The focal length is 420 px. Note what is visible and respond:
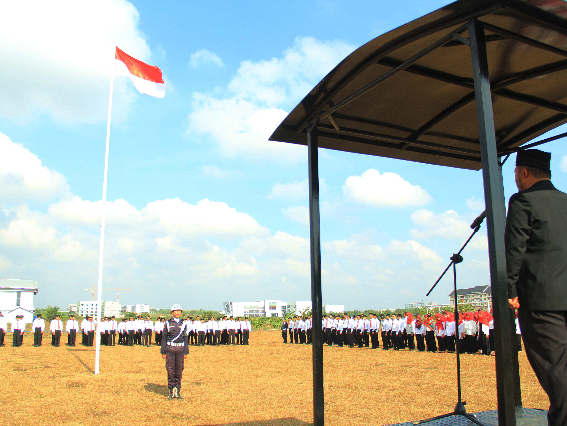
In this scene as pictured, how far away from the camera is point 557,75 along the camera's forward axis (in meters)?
3.96

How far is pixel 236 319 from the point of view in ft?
93.2

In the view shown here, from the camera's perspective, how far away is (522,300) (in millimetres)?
2692

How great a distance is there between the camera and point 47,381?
37.3 feet

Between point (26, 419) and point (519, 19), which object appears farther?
point (26, 419)

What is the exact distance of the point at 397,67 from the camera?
3.58m

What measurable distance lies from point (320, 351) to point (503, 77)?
320 centimetres

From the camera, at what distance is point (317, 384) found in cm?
399

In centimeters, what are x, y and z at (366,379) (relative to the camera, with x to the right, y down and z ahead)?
(216, 436, 1095)

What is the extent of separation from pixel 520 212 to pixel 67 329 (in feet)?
92.5

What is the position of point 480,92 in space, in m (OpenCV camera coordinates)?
(1.32, -0.80, 2.81)

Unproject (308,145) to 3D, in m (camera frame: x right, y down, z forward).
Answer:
(0.27, -0.73, 4.55)

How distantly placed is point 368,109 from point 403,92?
17.2 inches

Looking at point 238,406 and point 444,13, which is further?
point 238,406

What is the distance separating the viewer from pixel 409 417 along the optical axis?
654cm

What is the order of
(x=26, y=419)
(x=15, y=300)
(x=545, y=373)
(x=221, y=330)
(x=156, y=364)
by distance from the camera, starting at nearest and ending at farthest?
1. (x=545, y=373)
2. (x=26, y=419)
3. (x=156, y=364)
4. (x=221, y=330)
5. (x=15, y=300)

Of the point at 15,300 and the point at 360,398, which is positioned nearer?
the point at 360,398

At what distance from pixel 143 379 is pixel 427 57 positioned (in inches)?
444

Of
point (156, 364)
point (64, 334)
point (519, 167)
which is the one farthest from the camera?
point (64, 334)

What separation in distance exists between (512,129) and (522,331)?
3124mm

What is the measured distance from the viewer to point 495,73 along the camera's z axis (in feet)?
13.1

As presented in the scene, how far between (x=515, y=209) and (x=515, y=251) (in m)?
0.28

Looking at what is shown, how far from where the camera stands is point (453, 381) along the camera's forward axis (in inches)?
400
